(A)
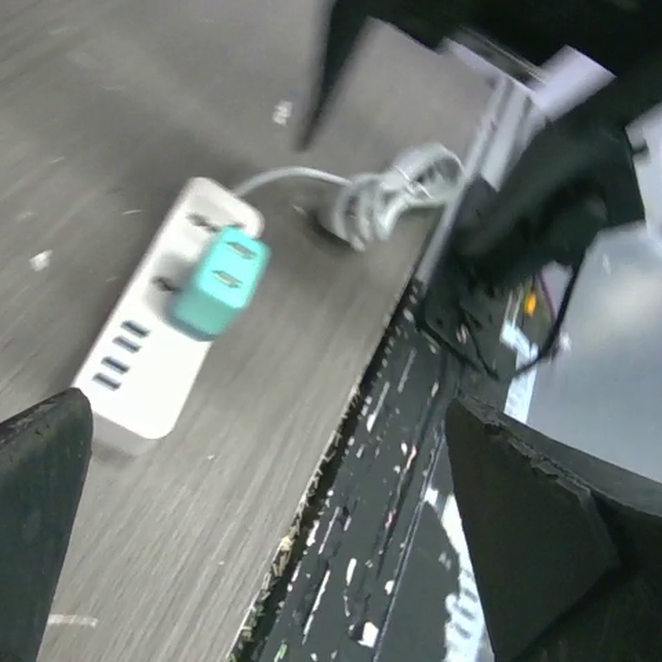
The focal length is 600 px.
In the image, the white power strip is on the left.
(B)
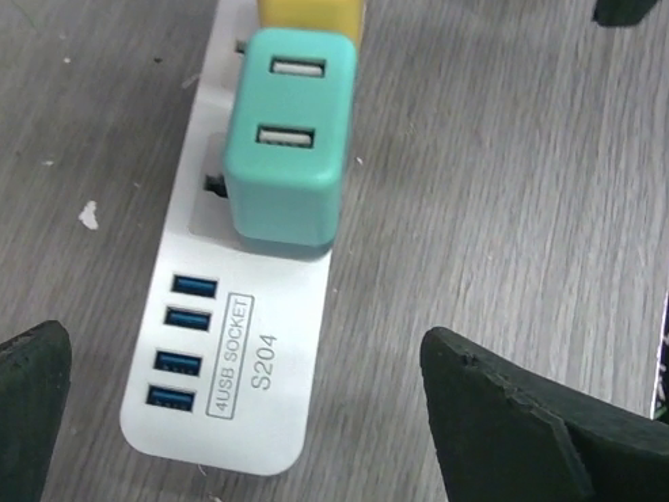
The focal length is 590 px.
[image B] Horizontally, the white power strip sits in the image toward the left.
